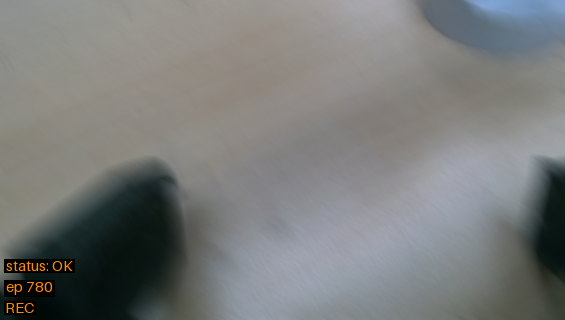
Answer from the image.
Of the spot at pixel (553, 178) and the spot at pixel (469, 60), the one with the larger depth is the spot at pixel (469, 60).
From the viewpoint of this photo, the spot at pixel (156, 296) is 9 cm away.
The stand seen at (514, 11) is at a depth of 11 cm.
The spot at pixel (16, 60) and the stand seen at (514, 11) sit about 16 cm from each other.
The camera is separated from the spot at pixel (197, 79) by 12 cm.
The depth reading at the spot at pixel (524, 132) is 10 cm.
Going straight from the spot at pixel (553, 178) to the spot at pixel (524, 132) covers 4 cm.
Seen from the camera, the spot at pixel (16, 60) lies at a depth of 13 cm.
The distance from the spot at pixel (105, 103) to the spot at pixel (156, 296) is 6 cm.
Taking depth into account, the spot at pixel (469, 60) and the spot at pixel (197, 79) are 9 cm apart.
